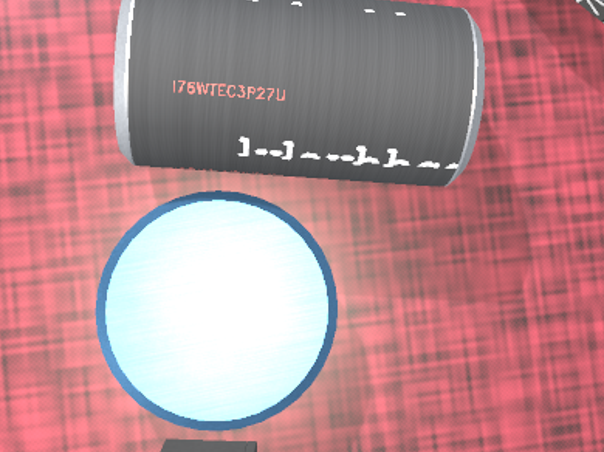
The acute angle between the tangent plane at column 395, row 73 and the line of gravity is 86°.
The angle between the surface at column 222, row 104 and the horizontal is 29°.
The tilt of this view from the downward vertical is 7°.
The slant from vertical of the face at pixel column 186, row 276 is 90°.
